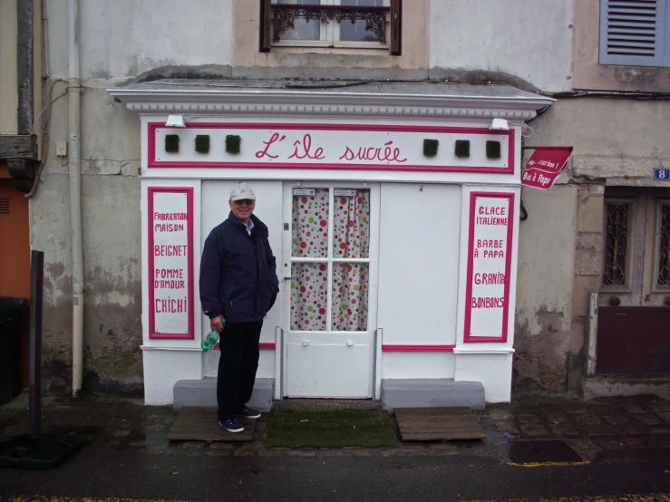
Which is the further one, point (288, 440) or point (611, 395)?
point (611, 395)

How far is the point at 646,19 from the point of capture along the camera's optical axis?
5.68 m

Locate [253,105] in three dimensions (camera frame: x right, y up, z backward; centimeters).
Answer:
(-77, 138, -521)

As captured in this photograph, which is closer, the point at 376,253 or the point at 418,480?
the point at 418,480

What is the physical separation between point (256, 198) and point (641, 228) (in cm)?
413

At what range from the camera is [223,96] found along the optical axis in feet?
16.7

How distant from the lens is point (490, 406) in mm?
5555

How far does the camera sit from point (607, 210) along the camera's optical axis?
5906mm

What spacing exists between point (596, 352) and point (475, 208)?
2056 millimetres

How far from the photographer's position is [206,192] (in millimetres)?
5348

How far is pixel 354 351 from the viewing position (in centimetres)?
551

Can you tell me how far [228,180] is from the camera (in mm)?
5328

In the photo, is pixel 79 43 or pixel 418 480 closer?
pixel 418 480

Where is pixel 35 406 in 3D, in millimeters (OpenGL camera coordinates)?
(-2344, -1218, -4309)

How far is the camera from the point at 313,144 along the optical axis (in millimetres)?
5309

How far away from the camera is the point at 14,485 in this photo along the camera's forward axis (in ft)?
13.1

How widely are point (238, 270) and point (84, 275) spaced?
6.18 ft

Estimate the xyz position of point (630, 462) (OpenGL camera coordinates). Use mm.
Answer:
(2414, -1729, -4492)

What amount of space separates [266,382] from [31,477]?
6.86 feet

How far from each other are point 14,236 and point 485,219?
15.8 ft

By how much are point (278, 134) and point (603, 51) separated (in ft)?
11.1
